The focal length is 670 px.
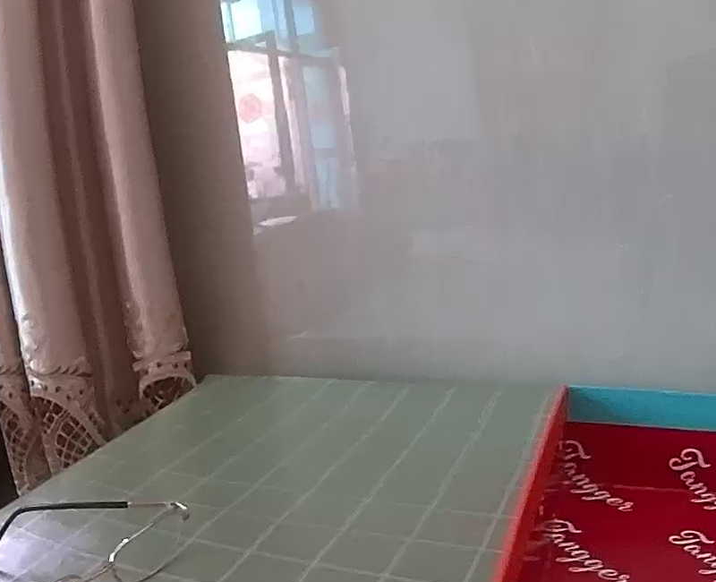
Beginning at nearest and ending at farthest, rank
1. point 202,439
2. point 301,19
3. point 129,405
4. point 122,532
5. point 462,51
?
1. point 122,532
2. point 202,439
3. point 462,51
4. point 301,19
5. point 129,405

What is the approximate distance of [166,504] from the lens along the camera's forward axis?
376 millimetres

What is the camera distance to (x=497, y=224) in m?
0.554

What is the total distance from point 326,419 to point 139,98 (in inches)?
14.32

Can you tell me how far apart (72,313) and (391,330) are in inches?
12.06

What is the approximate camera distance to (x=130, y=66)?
0.605m

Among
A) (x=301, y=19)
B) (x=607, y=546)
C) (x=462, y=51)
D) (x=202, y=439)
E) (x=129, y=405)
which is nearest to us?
(x=607, y=546)

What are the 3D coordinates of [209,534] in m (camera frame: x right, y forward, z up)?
(-0.080, 0.338, -0.130)

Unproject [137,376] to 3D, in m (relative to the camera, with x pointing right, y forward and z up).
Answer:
(-0.225, 0.656, -0.082)

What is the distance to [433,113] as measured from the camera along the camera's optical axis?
560 mm

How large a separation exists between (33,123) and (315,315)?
1.088 feet

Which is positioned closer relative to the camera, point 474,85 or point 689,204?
point 689,204

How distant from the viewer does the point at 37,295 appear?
0.581 meters

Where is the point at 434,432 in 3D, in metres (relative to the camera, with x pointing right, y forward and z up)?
(0.053, 0.452, -0.096)

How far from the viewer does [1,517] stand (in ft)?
1.206

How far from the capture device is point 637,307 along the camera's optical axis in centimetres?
51.5

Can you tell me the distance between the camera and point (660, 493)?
1.084 ft

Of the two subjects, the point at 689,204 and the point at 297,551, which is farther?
the point at 689,204

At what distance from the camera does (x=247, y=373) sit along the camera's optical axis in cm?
68.8

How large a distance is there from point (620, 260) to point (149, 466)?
0.394m

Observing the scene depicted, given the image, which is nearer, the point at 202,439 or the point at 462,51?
the point at 202,439

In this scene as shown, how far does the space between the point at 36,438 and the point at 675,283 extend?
1.981 ft

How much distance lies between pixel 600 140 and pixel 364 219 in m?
0.219
